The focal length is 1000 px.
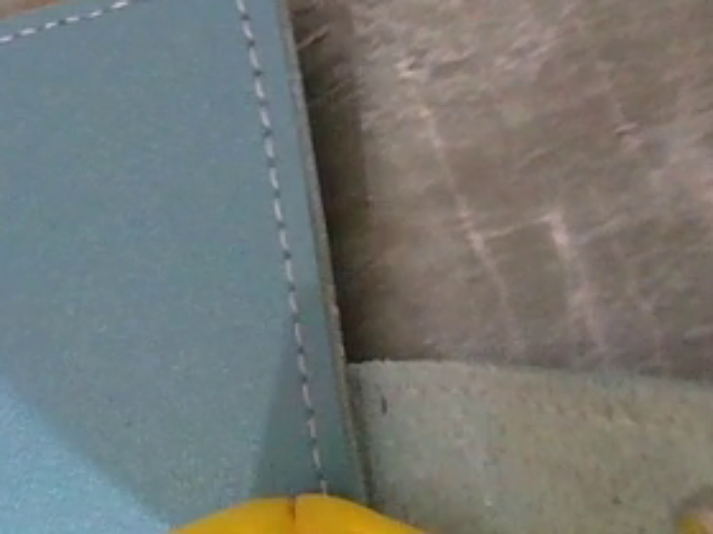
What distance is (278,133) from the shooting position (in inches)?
3.78

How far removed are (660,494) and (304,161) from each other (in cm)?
4.3

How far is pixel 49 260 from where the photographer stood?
10.5 centimetres

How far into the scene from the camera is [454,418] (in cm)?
9.4

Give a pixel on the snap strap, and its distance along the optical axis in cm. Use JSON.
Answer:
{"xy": [597, 517], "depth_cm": 8.6}

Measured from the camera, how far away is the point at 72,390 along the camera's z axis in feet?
0.34

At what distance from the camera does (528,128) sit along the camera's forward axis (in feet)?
0.30

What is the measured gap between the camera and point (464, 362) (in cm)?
9.5

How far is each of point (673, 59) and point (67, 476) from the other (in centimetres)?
7.2

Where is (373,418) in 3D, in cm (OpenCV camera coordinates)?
(0.1, 1.4, 9.8)

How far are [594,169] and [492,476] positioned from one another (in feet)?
0.10

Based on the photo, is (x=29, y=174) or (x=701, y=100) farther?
(x=29, y=174)

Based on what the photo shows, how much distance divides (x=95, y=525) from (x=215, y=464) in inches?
0.60

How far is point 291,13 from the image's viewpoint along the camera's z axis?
103 millimetres

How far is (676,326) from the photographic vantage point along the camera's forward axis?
0.09 m

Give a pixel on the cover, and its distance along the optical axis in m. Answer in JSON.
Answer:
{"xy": [90, 263], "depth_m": 0.103}

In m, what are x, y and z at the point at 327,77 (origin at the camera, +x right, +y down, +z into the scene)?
(-0.003, -0.020, 0.102)
